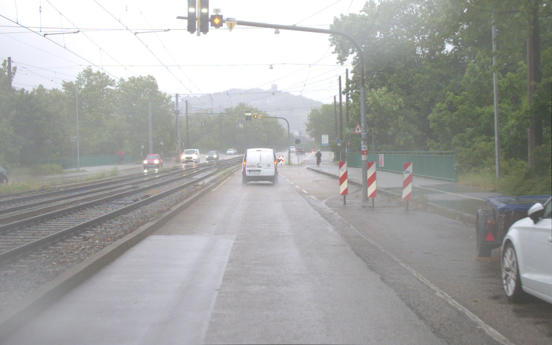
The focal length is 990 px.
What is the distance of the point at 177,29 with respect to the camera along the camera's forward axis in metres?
31.1

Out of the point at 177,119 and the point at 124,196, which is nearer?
the point at 177,119

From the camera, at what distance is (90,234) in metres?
18.3

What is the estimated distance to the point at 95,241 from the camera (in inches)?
643

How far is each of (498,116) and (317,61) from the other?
19716 millimetres

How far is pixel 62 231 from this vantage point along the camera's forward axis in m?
19.1

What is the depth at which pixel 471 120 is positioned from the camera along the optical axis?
1899 inches

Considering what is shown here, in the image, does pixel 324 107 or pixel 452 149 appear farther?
pixel 452 149

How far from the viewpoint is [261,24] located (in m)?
31.2

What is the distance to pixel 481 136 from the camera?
1788 inches

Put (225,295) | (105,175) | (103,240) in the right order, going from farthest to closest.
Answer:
1. (105,175)
2. (103,240)
3. (225,295)

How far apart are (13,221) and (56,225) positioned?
166 cm

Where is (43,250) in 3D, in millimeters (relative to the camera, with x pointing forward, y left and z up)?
(14996, 3514, -1233)

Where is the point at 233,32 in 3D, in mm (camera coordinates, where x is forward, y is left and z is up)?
(31169, 1290, 4305)

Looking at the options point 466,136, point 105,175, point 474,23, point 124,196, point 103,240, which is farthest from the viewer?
point 105,175

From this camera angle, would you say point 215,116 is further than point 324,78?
Yes

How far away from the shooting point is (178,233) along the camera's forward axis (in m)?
18.1

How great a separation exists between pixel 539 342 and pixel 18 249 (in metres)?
10.1

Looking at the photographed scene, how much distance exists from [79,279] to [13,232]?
28.3 ft

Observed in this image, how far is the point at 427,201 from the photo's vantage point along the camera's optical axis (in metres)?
28.8

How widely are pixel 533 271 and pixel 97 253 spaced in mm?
6983

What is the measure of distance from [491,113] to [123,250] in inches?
1341

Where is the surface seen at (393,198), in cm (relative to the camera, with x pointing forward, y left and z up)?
(3165, -384, -94)
